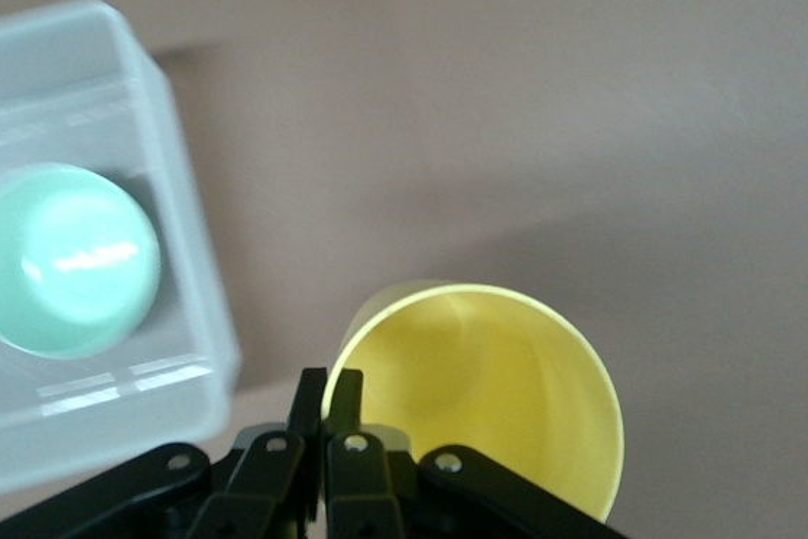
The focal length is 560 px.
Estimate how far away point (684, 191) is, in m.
0.41
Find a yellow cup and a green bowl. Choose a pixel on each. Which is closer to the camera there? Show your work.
Yellow cup: pixel (473, 364), depth ~ 21.1 cm
Green bowl: pixel (59, 252), depth ~ 39.2 cm
Comparison: 21.1 < 39.2
Closer to the camera: yellow cup
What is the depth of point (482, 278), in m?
0.40
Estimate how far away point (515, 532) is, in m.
0.09
